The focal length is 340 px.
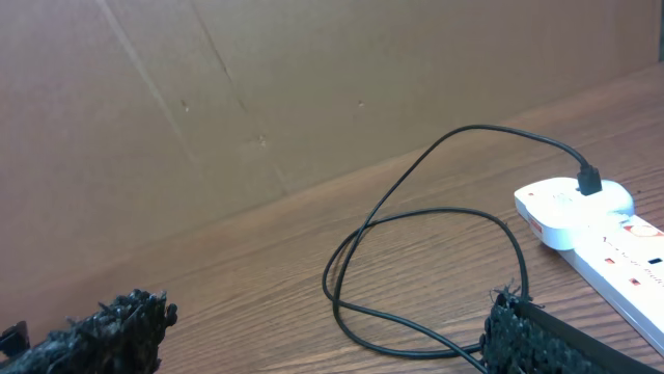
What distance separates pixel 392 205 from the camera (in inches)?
19.35

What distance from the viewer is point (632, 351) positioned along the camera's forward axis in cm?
21.6

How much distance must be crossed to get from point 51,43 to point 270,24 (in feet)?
1.259

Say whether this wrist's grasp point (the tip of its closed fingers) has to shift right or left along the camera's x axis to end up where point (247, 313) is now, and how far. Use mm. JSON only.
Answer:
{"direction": "left", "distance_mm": 102}

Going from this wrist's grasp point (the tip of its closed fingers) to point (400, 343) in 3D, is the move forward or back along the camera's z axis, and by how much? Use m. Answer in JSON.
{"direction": "forward", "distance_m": 0.197}

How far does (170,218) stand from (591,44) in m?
0.829

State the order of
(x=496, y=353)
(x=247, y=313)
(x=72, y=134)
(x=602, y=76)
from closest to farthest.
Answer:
(x=496, y=353) → (x=247, y=313) → (x=602, y=76) → (x=72, y=134)

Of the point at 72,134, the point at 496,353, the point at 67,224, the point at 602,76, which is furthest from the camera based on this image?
the point at 67,224

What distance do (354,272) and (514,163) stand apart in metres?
0.261

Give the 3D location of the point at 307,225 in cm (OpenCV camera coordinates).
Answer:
(-3.5, 6.5, 54.7)

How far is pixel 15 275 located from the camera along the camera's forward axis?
2.712 feet

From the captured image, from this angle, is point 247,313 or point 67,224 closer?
point 247,313

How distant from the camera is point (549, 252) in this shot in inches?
12.03

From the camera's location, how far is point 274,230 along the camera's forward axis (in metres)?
0.588

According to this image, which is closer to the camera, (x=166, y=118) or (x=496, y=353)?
(x=496, y=353)

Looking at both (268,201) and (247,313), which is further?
(268,201)

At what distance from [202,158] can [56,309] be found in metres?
0.462

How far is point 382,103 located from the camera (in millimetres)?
581

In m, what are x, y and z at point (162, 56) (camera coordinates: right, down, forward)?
(-0.284, -0.220, 0.570)

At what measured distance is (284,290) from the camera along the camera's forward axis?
0.429 m

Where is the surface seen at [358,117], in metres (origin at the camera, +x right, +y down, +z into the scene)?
(0.052, -0.119, 0.595)

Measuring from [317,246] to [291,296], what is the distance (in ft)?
0.301

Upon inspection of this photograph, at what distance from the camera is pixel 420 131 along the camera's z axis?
60.0cm

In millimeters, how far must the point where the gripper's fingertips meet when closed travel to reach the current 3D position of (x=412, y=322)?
235

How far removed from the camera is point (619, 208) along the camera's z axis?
257 millimetres

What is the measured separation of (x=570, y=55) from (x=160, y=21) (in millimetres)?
661

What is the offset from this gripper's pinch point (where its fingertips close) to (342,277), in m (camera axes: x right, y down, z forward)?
(0.017, 0.074, 0.304)
